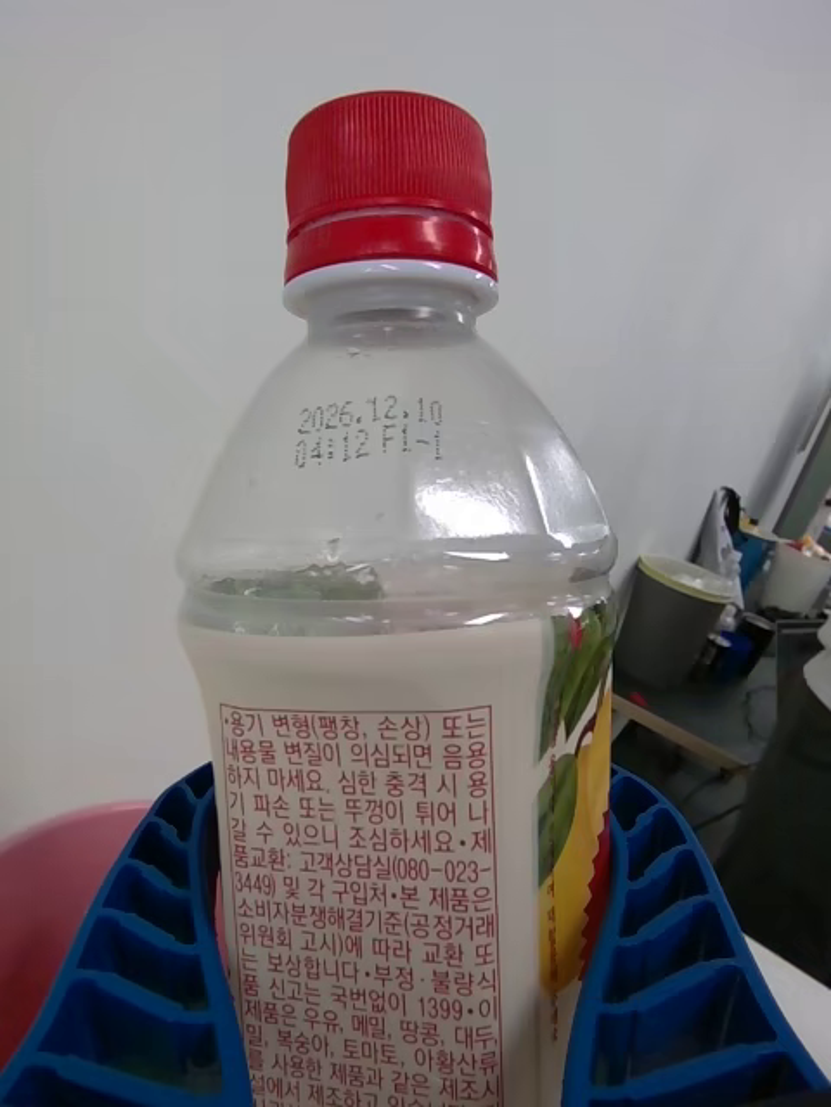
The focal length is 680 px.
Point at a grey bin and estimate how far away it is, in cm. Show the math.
Position in the image: (667, 616)
Opposite edges: (657, 685), (689, 563)
Span in pixels = sqrt((689 - 657)**2 + (685 - 563)**2) = 126 px
Physical span ~ 27.6 cm
Depth = focal length * physical span / span in pixels = 680 * 27.6 / 126 = 149.0 cm
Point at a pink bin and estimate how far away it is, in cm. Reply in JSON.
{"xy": [47, 883], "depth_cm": 29.1}
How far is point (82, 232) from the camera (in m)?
0.280
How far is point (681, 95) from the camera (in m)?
0.678
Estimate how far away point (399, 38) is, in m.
0.381
